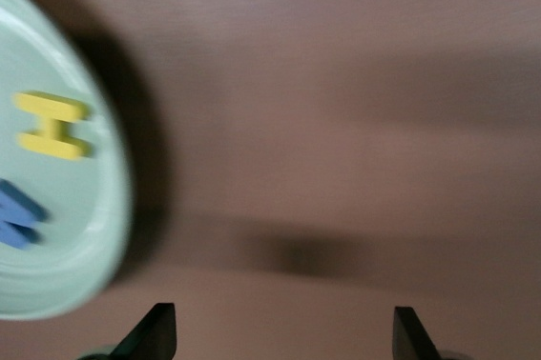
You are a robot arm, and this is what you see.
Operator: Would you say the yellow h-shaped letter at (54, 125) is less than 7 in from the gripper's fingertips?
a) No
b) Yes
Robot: b) Yes
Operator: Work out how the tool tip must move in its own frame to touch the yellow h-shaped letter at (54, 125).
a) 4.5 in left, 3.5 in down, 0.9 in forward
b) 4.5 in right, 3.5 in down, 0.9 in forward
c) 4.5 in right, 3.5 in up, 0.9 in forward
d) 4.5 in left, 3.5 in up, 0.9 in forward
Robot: d) 4.5 in left, 3.5 in up, 0.9 in forward
